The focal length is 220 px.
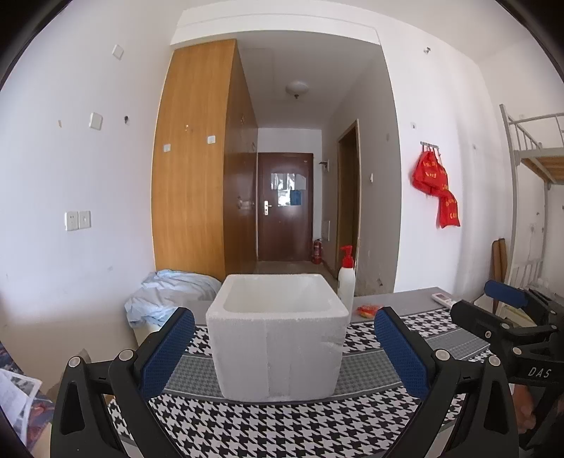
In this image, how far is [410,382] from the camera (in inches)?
2.56

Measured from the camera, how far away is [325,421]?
0.759ft

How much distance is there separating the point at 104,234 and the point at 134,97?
3.044 feet

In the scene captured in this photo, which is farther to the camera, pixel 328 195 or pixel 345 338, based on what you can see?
pixel 328 195

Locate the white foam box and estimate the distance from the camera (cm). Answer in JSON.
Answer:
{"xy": [279, 331], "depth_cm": 24.5}

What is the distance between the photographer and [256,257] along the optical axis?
13.048 feet

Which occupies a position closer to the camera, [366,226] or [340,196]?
[366,226]

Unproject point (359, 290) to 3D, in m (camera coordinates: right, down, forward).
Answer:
(0.813, 0.489, 2.202)

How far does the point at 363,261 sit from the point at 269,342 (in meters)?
2.05

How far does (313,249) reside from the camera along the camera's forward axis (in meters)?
3.97

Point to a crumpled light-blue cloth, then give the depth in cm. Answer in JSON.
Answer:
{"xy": [169, 294], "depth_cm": 119.4}

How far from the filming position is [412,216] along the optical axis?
139.6 cm

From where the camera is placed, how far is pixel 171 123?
131.1 centimetres

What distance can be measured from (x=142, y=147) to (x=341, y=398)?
5.568ft

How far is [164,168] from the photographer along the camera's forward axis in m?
1.37

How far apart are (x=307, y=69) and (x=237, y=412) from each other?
264.1 cm

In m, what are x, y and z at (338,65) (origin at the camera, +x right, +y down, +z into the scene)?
(0.571, -1.871, 1.629)

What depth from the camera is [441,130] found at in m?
1.27

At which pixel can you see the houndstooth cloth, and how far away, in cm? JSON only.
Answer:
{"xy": [282, 426], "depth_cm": 22.5}
